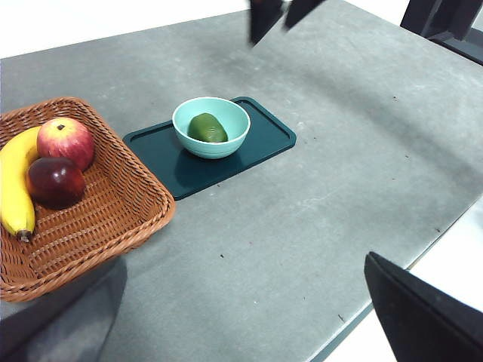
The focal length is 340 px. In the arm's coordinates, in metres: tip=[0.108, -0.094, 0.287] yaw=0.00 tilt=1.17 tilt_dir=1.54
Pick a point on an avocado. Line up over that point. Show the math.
Avocado: at (207, 127)
Where the gripper would land: below the image
Gap right in the image ≈ -0.047 m
Gap up in the image ≈ 0.370 m
Image right, in the arm's axes = (cos(yaw), sin(yaw)) = (cos(0.00), sin(0.00)) = (1.000, 0.000)
Image up, in the arm's axes = (-sin(yaw), cos(yaw)) = (0.000, 1.000)
Move = gap right × image right + gap up × image up = -0.047 × (1.000, 0.000) + 0.370 × (0.000, 1.000) = (-0.047, 0.370) m
Goal = tip + move = (0.108, -0.094) + (-0.047, 0.370) = (0.061, 0.276) m
Distance to move = √((-0.047)² + 0.370²) = 0.373 m
Lined up already (within 0.02 m)? 0.373 ≥ 0.02, so no
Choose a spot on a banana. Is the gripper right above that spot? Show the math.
Banana: at (13, 189)
Where the gripper would land: below the image
Gap right in the image ≈ -0.262 m
Gap up in the image ≈ 0.220 m
Image right, in the arm's axes = (cos(yaw), sin(yaw)) = (cos(0.00), sin(0.00)) = (1.000, 0.000)
Image up, in the arm's axes = (-sin(yaw), cos(yaw)) = (0.000, 1.000)
Move = gap right × image right + gap up × image up = -0.262 × (1.000, 0.000) + 0.220 × (0.000, 1.000) = (-0.262, 0.220) m
Goal = tip + move = (0.108, -0.094) + (-0.262, 0.220) = (-0.154, 0.126) m
Distance to move = √((-0.262)² + 0.220²) = 0.342 m
Lined up (within 0.02 m)? 0.342 ≥ 0.02, so no
